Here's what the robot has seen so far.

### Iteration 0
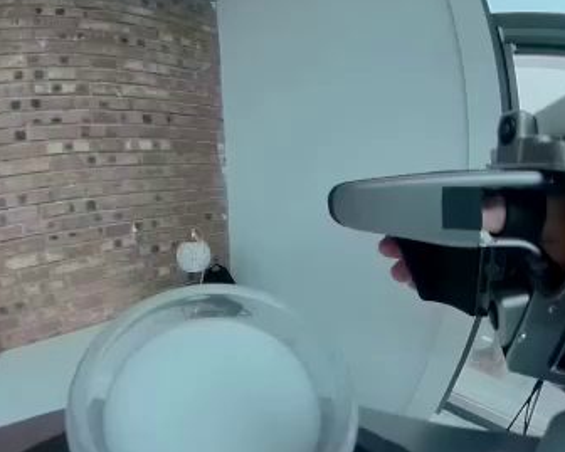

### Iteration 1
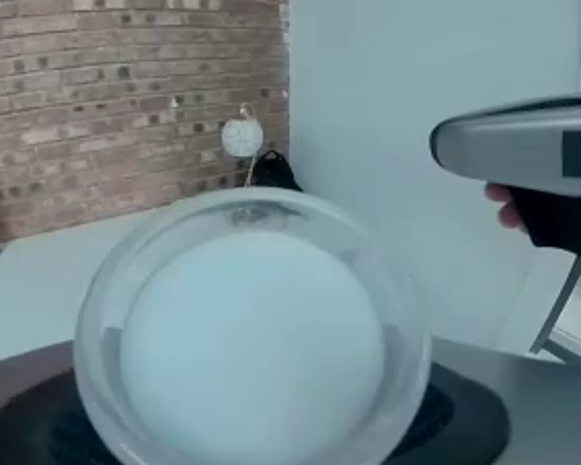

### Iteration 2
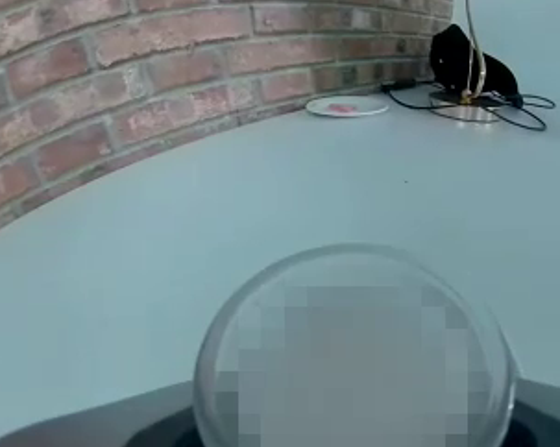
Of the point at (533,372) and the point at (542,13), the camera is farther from the point at (542,13).
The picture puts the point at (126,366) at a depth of 0.142 meters.
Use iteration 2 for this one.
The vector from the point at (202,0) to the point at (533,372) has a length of 0.538 meters.
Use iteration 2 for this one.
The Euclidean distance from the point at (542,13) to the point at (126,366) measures 0.984 meters.
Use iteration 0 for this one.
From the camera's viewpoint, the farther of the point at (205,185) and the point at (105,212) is the point at (205,185).
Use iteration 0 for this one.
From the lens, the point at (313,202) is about 1.044 meters away.
